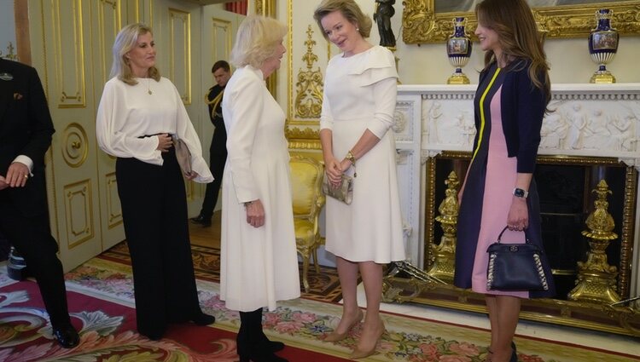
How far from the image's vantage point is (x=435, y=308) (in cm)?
336

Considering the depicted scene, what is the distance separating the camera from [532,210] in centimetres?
219

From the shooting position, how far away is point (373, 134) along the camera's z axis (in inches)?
97.8

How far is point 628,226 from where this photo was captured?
3.21m

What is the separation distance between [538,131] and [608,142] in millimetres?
1409

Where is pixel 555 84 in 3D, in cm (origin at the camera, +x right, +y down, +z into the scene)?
(138, -56, 323)

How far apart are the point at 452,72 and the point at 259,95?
201 cm

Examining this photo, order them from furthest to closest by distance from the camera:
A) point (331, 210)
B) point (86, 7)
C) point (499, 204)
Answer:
1. point (86, 7)
2. point (331, 210)
3. point (499, 204)

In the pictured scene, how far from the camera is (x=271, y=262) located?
224 centimetres

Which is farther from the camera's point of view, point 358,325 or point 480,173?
point 358,325

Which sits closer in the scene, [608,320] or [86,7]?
[608,320]

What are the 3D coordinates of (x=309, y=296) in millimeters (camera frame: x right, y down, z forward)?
(-69, 749, 3561)

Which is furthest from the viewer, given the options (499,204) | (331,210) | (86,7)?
(86,7)

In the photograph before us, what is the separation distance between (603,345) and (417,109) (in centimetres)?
174

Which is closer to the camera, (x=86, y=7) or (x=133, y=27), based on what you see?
(x=133, y=27)

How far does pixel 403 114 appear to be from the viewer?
3686 mm

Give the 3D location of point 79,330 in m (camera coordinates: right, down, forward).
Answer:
(-1.30, 0.82, 3.00)

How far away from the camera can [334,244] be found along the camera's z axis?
8.88 feet

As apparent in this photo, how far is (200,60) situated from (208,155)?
111cm

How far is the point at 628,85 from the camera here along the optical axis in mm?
3029

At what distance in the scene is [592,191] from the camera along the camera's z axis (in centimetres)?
338

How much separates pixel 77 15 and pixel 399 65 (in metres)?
2.35

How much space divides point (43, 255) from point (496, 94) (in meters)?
2.20
